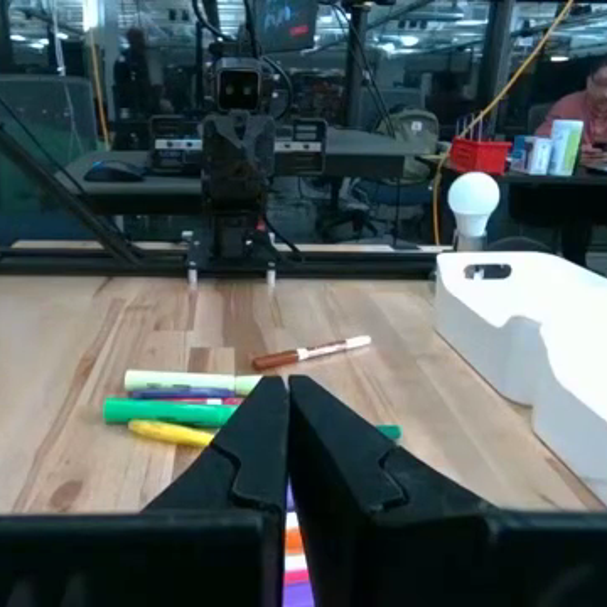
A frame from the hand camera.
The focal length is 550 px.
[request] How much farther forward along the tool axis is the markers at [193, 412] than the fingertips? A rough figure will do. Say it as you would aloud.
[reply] Two hundred sixty-three millimetres
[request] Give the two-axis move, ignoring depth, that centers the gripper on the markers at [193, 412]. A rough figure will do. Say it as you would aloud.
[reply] Forty-four millimetres left, one hundred sixty-six millimetres down
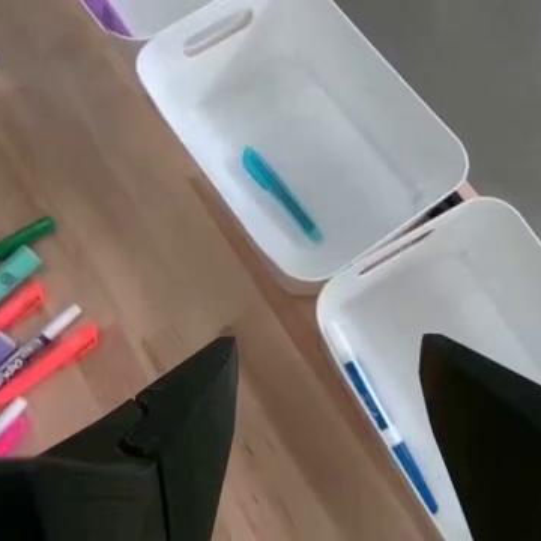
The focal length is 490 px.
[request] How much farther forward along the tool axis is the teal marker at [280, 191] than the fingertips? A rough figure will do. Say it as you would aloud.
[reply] Two hundred sixty-eight millimetres
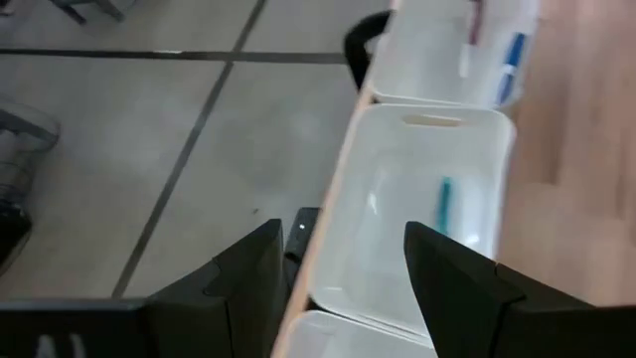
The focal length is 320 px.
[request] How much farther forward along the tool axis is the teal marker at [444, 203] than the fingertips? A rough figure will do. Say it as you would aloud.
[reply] One hundred ninety-six millimetres
